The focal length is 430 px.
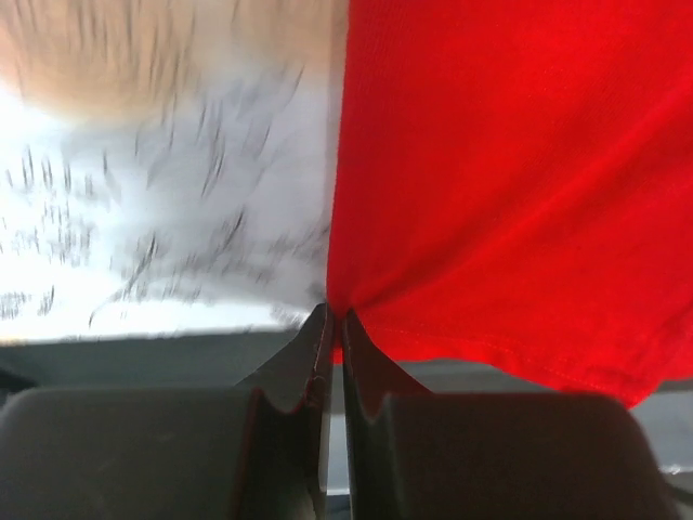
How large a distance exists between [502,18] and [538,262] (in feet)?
0.241

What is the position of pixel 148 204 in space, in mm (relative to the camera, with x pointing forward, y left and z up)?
(105, 47, 15)

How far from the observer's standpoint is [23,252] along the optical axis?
11.8cm

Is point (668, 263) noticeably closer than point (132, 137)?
No

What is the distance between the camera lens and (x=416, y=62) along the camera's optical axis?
0.079m

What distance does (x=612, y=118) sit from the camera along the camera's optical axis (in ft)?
0.294

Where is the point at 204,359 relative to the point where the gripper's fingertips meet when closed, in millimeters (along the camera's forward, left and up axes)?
(36, 57, -23)

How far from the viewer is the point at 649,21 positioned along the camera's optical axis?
0.075 metres

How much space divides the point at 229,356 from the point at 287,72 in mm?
136

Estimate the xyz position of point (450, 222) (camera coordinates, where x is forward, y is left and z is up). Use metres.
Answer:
(0.111, -0.030, 0.011)

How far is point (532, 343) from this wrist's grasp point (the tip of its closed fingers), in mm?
76

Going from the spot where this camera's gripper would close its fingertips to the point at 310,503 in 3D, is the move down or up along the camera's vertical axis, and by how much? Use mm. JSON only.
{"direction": "down", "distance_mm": 23}

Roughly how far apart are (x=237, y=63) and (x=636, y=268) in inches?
4.96

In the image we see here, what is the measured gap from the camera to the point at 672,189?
10.4 cm

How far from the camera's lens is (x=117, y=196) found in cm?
10.2

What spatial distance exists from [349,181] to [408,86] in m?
0.026

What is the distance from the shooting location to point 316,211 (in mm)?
110

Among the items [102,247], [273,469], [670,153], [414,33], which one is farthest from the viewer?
[102,247]

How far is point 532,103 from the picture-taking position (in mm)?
87

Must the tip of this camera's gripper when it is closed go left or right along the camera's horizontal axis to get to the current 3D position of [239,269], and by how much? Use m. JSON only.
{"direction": "left", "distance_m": 0.029}

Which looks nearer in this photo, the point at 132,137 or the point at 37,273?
the point at 132,137

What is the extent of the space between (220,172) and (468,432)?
0.083 meters

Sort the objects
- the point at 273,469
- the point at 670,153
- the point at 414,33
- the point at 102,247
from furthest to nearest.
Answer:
1. the point at 102,247
2. the point at 670,153
3. the point at 414,33
4. the point at 273,469

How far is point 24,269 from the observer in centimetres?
12.4

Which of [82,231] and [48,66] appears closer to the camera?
[48,66]

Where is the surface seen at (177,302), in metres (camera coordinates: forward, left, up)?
(0.145, 0.055, -0.013)

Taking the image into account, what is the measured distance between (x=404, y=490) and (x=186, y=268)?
0.112 m
